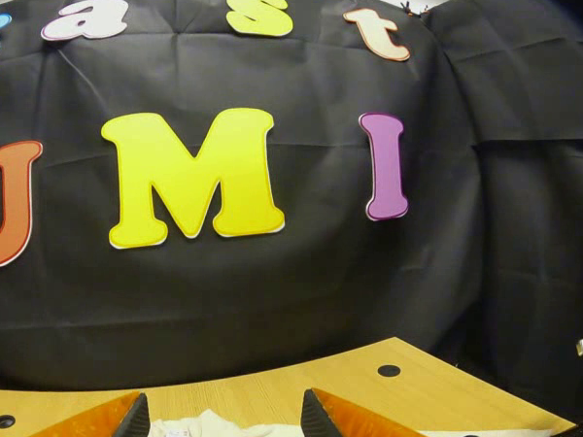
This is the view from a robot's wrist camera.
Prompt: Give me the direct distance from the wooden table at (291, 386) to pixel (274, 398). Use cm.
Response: Approximately 6.4 cm.

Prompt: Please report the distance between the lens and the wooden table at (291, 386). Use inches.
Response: Roughly 21.4 in.

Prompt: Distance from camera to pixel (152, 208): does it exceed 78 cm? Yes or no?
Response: no

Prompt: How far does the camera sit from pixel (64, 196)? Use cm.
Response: The depth is 49.0 cm.

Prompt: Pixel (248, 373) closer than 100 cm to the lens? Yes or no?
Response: yes

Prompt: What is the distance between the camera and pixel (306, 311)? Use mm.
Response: Depth: 672 mm.

